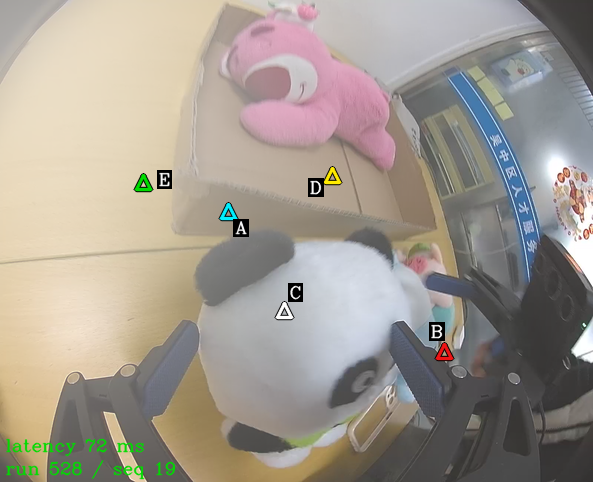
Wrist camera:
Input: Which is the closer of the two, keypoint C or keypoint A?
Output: keypoint C
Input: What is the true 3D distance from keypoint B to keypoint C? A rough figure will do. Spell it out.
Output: seventy-one centimetres
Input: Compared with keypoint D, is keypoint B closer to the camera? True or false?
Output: false
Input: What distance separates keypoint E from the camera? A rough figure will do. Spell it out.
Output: eighteen centimetres
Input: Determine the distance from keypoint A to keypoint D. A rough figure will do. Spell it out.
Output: twenty-three centimetres
